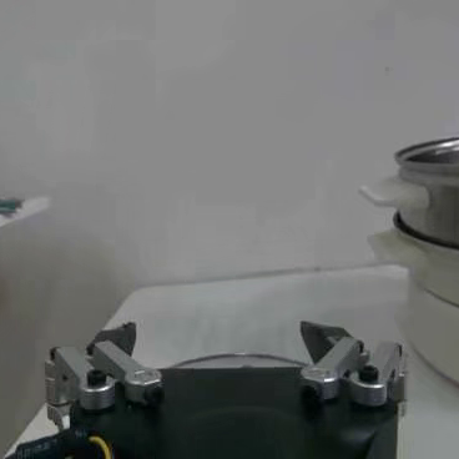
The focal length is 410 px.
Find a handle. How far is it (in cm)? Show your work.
Location: (392, 193)
Edges: (361, 188), (428, 195)
Size in pixels = √((428 - 361)² + (195 - 188)²) = 67 px
True size ≈ 6.8 cm
Depth = focal length · true size / size in pixels = 410 · 6.8 / 67 = 41.6 cm
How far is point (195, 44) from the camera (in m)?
0.684
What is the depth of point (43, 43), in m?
0.725
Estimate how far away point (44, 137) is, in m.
0.768
